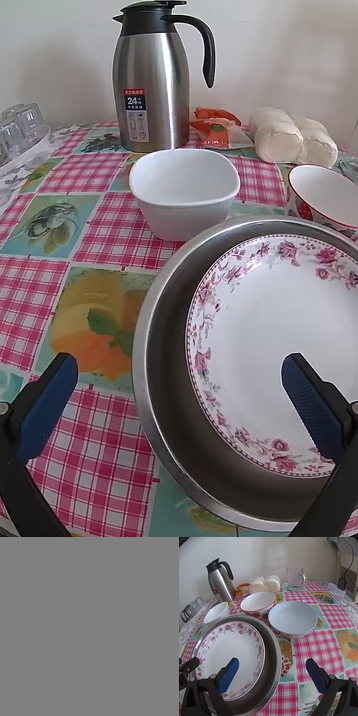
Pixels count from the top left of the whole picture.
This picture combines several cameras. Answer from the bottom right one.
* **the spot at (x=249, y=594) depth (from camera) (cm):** 42.3
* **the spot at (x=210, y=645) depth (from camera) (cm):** 18.6
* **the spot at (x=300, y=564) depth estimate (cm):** 42.7
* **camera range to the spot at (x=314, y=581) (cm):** 44.1
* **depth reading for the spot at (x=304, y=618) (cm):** 20.1
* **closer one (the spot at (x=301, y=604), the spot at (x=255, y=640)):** spot at (x=255, y=640)
